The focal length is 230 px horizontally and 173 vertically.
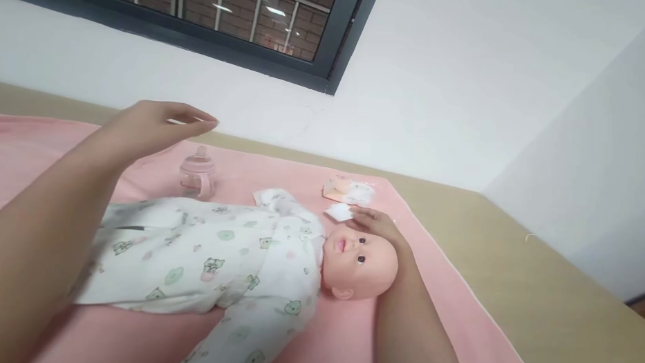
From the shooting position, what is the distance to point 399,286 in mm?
322

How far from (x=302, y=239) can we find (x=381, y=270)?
0.113m

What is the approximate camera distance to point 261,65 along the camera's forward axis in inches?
26.41

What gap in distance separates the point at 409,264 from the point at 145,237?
0.347 metres

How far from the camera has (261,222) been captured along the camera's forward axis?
31.6 centimetres

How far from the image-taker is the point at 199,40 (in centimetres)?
64.4

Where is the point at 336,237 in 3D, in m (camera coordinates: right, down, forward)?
(0.020, 0.099, 0.311)

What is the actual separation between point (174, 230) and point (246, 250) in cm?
9.2

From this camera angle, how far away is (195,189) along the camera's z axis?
0.438m

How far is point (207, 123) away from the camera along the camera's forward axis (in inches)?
11.58

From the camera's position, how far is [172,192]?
45.3 cm

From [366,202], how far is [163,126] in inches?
17.02

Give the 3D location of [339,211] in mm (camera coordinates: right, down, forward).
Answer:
(39, 84, 490)

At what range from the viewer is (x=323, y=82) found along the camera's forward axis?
2.263 feet

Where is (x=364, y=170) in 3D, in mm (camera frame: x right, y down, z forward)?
(165, -58, 870)

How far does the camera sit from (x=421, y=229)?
54.4 cm

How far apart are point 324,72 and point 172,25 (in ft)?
1.414

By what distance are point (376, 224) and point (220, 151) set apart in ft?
1.715
